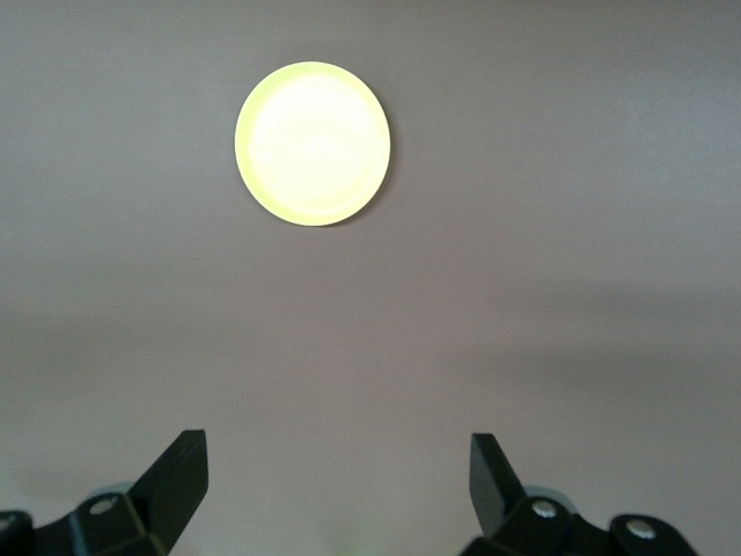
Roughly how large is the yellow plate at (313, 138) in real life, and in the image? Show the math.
Actual span: about 18.7 cm
Edge pixels: (312, 61), (312, 225)
Span in the image = 225 - 61 = 164 px
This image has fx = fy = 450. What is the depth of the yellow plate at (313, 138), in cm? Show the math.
Distance from the camera = focal length * actual span / span in the image = 450 * 18.7 / 164 = 51.3 cm
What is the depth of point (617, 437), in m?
0.564
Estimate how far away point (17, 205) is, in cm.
60.3
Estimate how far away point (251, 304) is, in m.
0.591
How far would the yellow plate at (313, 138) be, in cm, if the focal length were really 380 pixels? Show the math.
Distance from the camera = focal length * actual span / span in the image = 380 * 18.7 / 164 = 43.3 cm
